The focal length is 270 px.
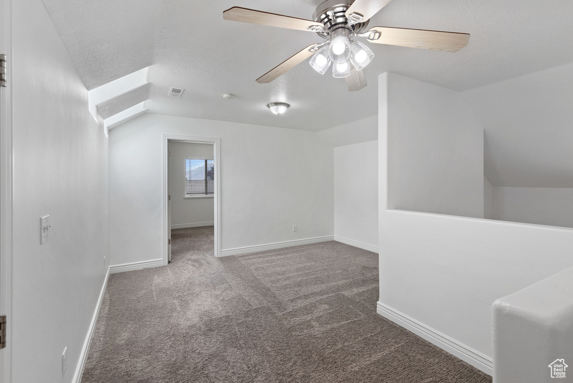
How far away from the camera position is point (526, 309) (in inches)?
14.7

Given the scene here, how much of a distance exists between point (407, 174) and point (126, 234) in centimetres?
374

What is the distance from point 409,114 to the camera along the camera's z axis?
2611mm

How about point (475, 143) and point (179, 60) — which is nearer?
point (179, 60)

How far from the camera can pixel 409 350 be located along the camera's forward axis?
6.52ft

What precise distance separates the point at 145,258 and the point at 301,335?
282 cm

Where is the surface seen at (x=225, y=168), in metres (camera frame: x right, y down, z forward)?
(-1.02, -0.38, 4.49)

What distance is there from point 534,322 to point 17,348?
1409 millimetres

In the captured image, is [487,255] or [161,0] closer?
[161,0]

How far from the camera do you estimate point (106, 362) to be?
1894mm

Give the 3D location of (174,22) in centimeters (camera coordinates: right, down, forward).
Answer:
(-70, -106, 169)

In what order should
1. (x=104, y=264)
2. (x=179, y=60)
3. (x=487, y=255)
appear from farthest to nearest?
(x=104, y=264)
(x=179, y=60)
(x=487, y=255)

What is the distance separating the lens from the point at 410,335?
7.18 ft

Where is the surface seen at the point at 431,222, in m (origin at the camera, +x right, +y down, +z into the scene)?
(1.13, 0.24, 2.11)

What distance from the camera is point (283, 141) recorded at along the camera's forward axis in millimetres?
5043

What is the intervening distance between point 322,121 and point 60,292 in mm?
3916

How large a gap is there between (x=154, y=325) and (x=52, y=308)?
1285mm

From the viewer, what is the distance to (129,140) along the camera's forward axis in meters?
3.81

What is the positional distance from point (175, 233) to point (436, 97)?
240 inches

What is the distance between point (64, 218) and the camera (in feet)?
4.98

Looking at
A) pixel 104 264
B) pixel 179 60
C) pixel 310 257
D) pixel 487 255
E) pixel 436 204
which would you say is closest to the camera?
pixel 487 255

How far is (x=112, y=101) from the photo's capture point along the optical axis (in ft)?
8.82

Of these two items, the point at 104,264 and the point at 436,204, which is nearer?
the point at 436,204
